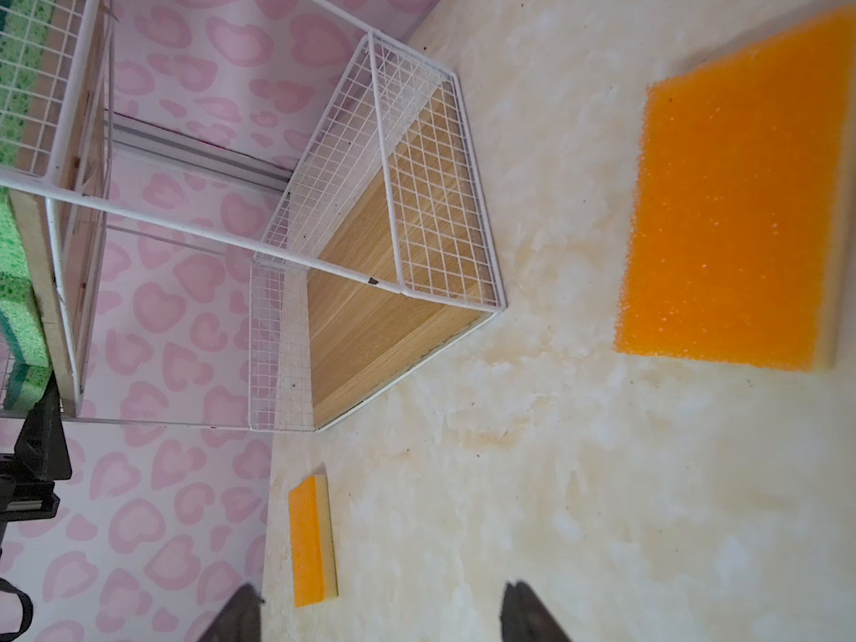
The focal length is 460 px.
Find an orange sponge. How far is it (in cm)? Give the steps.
Pixel: (748, 139)
Edges: (721, 360), (760, 42)
Size in pixels = √((760 - 721)² + (360 - 42)²) = 320 px
Physical size ≈ 11.3 cm
Distance = focal length × physical size / size in pixels = 460 × 11.3 / 320 = 16.2 cm
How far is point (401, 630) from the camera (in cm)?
36.0
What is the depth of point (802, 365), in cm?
15.3
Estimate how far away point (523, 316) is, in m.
0.28
